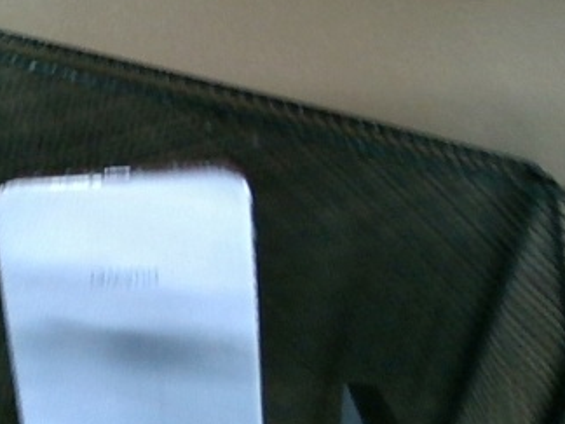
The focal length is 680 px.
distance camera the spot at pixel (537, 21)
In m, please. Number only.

0.270

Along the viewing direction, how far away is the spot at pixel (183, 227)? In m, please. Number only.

0.180

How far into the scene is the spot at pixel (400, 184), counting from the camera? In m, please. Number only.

0.278

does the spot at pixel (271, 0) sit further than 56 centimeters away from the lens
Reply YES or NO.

NO.

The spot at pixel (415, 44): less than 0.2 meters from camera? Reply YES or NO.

NO.

